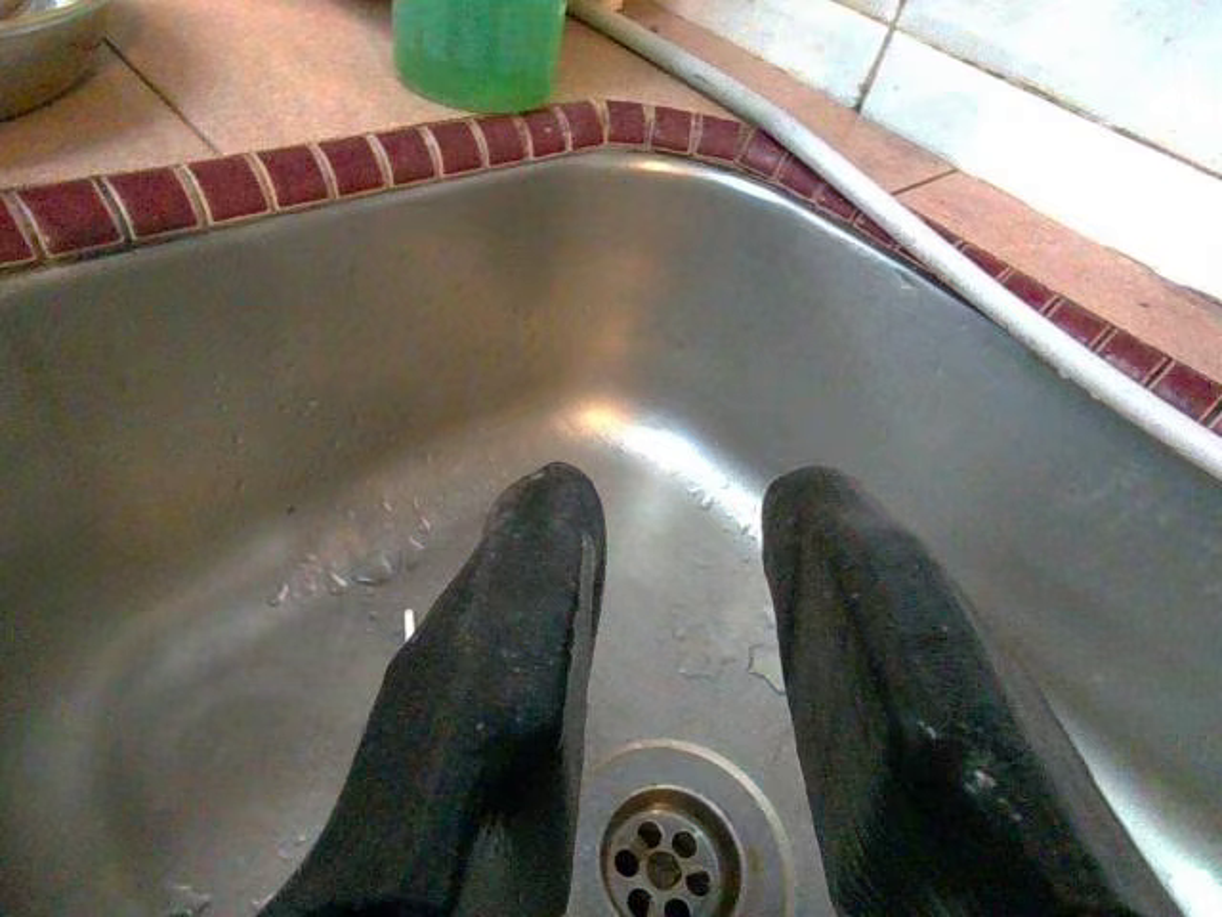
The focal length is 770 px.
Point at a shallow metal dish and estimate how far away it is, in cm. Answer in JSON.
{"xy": [48, 37], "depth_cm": 18.8}
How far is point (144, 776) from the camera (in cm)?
24.3
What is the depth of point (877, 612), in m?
0.067
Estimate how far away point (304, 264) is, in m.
0.229
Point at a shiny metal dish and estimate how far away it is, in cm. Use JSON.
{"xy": [270, 421], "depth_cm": 25.4}
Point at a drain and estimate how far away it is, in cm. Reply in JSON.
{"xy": [690, 845], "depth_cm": 27.0}
